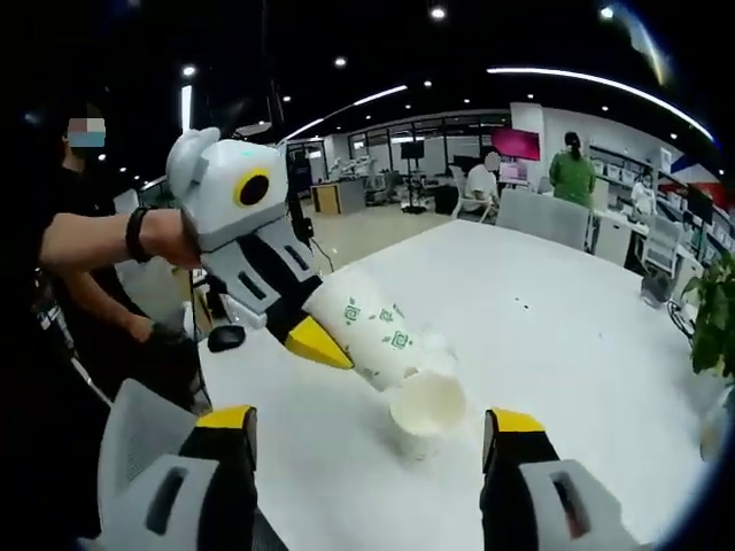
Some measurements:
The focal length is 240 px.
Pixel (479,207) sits 198.2 centimetres from the camera.
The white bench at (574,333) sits 36.2 centimetres from the camera.
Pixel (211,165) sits 11.1 centimetres from the camera.
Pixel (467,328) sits 43.6 centimetres from the camera.
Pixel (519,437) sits 6.6 centimetres from the camera.
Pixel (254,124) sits 362.6 centimetres from the camera.
